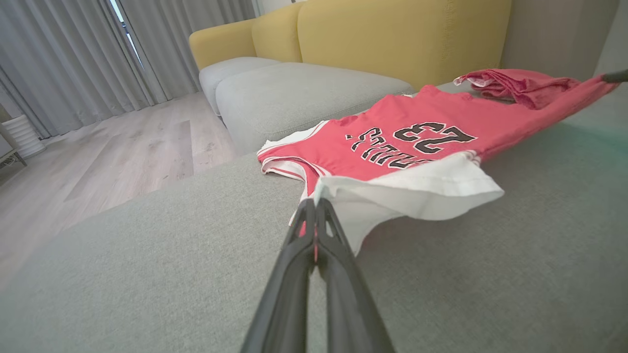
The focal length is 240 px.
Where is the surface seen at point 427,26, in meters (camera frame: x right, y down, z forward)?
(0.336, -0.478, 0.696)

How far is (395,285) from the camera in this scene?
19.1cm

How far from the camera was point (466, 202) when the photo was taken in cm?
14.2

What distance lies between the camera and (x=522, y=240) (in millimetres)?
206

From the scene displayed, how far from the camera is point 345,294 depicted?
0.208 feet

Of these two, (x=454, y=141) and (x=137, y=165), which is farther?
(x=137, y=165)

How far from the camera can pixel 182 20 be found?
2.778 meters

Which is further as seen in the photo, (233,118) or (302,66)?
(302,66)

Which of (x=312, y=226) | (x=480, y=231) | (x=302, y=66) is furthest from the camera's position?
(x=302, y=66)

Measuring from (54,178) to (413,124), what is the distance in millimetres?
2245

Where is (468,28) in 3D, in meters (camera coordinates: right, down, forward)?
(0.446, -0.459, 0.668)

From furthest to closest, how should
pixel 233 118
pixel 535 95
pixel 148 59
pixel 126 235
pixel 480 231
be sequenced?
pixel 148 59
pixel 233 118
pixel 535 95
pixel 126 235
pixel 480 231

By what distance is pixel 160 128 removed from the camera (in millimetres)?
2054

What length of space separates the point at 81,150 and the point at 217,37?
158.3 cm

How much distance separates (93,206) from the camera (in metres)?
1.143

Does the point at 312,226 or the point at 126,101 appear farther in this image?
the point at 126,101

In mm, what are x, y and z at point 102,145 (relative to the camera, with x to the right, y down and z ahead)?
(-1794, -355, 1973)

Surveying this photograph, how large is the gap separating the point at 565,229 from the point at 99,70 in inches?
153.32

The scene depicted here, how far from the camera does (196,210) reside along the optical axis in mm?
309

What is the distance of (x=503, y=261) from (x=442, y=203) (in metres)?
0.113

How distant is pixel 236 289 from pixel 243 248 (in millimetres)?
44

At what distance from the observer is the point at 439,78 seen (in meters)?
0.742

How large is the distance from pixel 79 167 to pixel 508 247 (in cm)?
231.4
